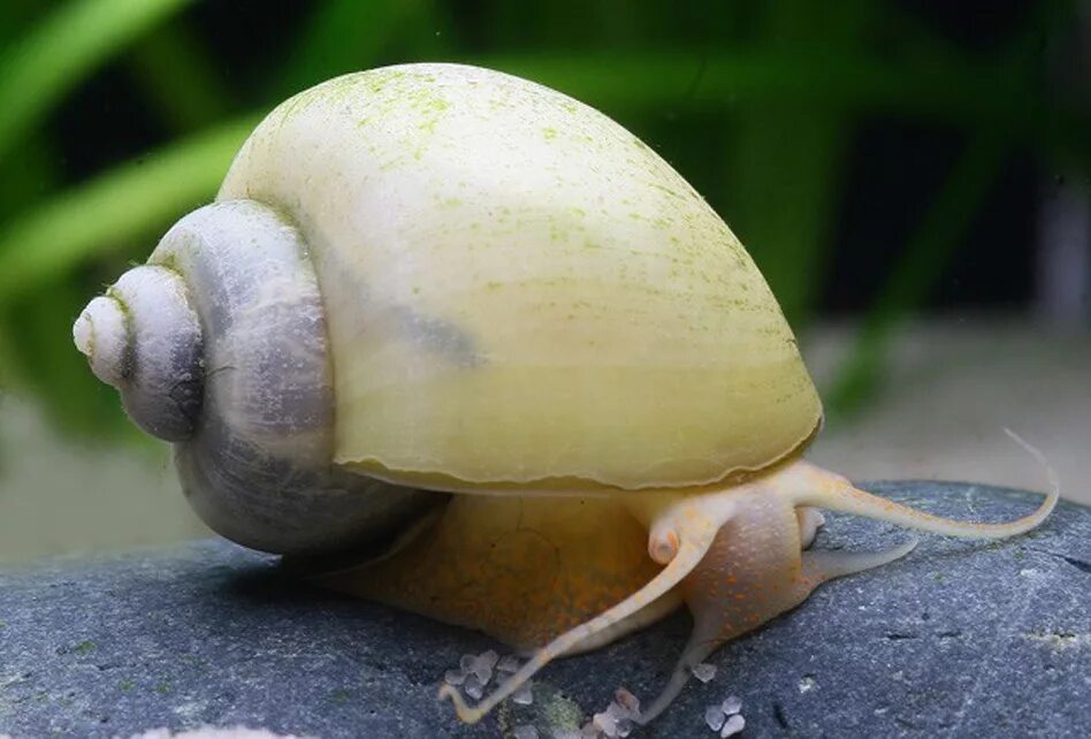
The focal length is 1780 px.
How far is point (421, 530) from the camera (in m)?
0.09
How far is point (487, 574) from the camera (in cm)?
9.1
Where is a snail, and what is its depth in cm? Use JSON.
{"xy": [488, 374], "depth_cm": 8.2}
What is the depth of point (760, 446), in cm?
8.5
